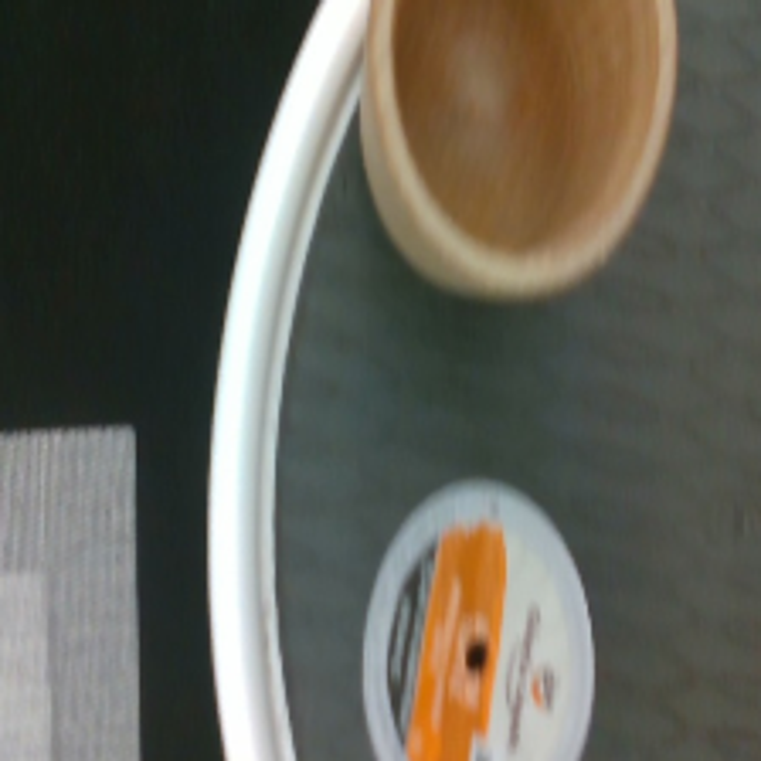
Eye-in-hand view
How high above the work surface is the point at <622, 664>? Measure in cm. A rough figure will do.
17 cm
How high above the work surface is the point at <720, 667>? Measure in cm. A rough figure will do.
17 cm
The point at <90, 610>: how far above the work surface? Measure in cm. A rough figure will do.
0 cm
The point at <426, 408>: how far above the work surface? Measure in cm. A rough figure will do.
17 cm
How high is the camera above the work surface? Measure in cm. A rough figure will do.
40 cm
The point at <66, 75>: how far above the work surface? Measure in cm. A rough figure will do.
0 cm
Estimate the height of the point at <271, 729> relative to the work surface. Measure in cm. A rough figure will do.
18 cm
